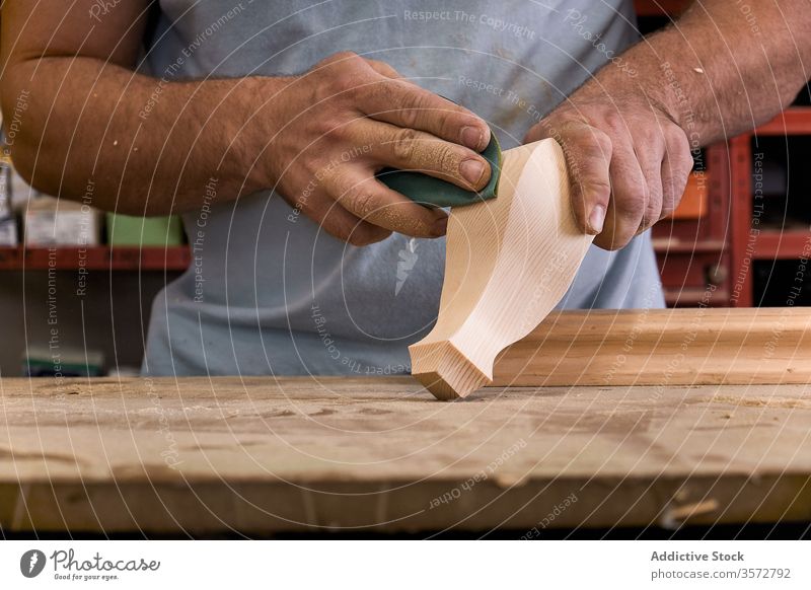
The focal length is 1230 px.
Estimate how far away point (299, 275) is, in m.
1.118
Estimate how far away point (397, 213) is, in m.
0.910
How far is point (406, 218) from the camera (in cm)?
91.1
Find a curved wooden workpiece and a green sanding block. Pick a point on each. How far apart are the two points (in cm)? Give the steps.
Curved wooden workpiece: at (502, 271), depth ≈ 89.3 cm
Green sanding block: at (443, 188), depth ≈ 89.8 cm
Difference across the image ≈ 7.4 cm
Depth difference = 89.8 − 89.3 = 0.5 cm
Straight-line distance = √(difference across the image² + depth difference²) = √(7.4² + 0.5²) = 7.4 cm
